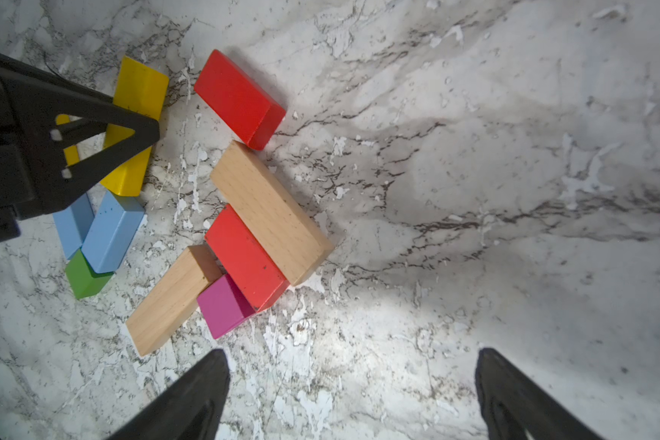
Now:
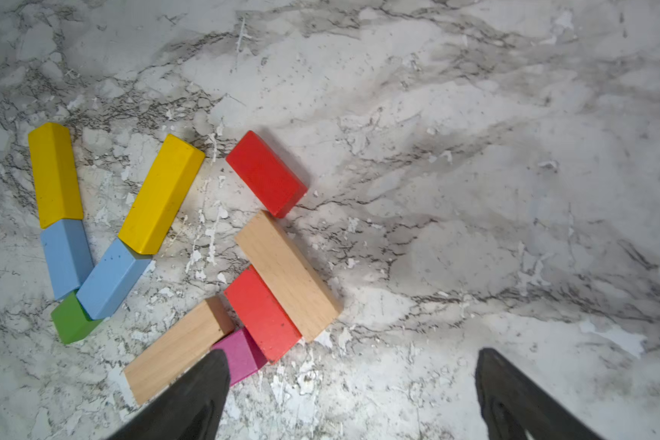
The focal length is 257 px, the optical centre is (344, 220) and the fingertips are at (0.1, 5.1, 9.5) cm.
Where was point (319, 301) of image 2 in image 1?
[301, 236]
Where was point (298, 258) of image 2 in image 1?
[277, 191]
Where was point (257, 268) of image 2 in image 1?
[235, 207]
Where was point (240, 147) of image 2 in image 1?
[206, 71]
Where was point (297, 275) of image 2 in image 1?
[276, 209]
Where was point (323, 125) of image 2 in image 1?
[299, 30]
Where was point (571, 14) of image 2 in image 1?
out of view
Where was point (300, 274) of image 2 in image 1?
[279, 208]
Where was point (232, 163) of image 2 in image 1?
[201, 92]
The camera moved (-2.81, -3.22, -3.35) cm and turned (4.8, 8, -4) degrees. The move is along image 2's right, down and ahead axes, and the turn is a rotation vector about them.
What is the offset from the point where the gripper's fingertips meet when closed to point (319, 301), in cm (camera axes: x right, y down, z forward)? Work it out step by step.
In image 1: (301, 236)
Lens distortion: small
Without the rotation = (301, 236) rotated by (-4.8, -8, 4) degrees = (261, 254)
Disparity in x = 261 - 319 = -58 px
Pixels from centre = 261 - 344 = -83 px
Depth = (focal length × move right - pixels from centre × move ahead) / disparity = (257 × (-2.81) - (-83) × (-3.35)) / (-58) = (-722.17 - 278.05) / (-58) = -1000.22 / (-58) = 17.2 cm
Right of the camera ≈ -1.7 cm
Down from the camera ≈ 5.1 cm
From the fingertips = (right, down, depth) - fingertips = (-1.7, 5.1, 17.2) - (0.1, 5.1, 9.5) = (-1.8, 0.0, 7.7) cm
Is that point where the fingertips would close? no
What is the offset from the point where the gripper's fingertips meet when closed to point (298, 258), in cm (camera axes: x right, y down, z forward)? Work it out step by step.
In image 1: (277, 191)
Lens distortion: small
Without the rotation = (277, 191) rotated by (-4.8, -8, 4) degrees = (239, 206)
Disparity in x = 239 - 298 = -59 px
Pixels from centre = 239 - 344 = -105 px
Depth = (focal length × move right - pixels from centre × move ahead) / disparity = (257 × (-2.81) - (-105) × (-3.35)) / (-59) = (-722.17 - 351.75) / (-59) = -1073.92 / (-59) = 18.2 cm
Right of the camera ≈ -3.3 cm
Down from the camera ≈ 2.5 cm
From the fingertips = (right, down, depth) - fingertips = (-3.3, 2.5, 18.2) - (0.1, 5.1, 9.5) = (-3.4, -2.6, 8.7) cm
Is that point where the fingertips would close? no
